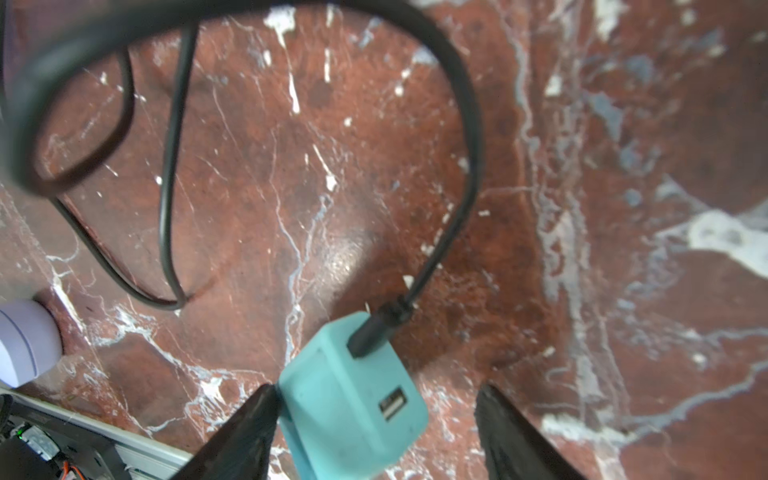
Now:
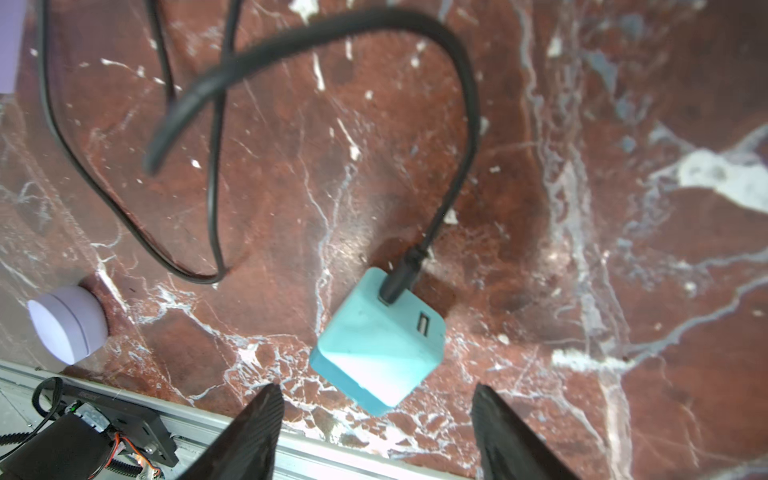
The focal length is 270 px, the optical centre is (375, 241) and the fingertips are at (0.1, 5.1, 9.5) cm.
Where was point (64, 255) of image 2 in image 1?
[18, 265]
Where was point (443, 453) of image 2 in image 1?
out of view
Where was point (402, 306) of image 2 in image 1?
[373, 362]
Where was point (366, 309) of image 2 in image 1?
[333, 363]
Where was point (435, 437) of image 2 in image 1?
out of view
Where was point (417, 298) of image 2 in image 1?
[392, 352]
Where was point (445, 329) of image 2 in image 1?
[424, 384]
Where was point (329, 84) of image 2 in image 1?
[305, 107]
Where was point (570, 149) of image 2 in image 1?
[568, 197]
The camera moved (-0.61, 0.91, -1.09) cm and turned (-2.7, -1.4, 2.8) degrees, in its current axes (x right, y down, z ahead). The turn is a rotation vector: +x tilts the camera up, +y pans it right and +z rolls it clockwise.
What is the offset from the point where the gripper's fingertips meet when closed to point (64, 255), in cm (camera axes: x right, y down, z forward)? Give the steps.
In image 1: (18, 265)
Lens distortion: small
With the camera's turn undone = (18, 265) rotated by (2.7, 1.4, -2.8) degrees = (38, 268)
Disparity in x = 38 - 64 = -26 px
Pixels from centre = 38 - 375 = -337 px
Depth = (focal length · move right - pixels from centre · move ahead) / disparity = (270 · (-0.61) - (-337) · (-1.09)) / (-26) = (-164.7 - 367.33) / (-26) = -532.03 / (-26) = 20.5 cm
Right of the camera ≈ -23.6 cm
Down from the camera ≈ 0.9 cm
Offset = (right, down, depth) - fingertips = (-23.6, 0.9, 20.5) - (0.1, 5.1, 9.5) = (-23.7, -4.2, 11.0) cm
Between the fingers? no
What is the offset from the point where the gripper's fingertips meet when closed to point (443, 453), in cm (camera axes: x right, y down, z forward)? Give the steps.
In image 1: out of view, so can't triangulate
Depth by eye ≈ 15.0 cm
Right of the camera ≈ 3.8 cm
Down from the camera ≈ 11.0 cm
Offset = (right, down, depth) - fingertips = (3.8, 11.0, 15.0) - (0.1, 5.1, 9.5) = (3.7, 5.9, 5.5) cm
Between the fingers? no
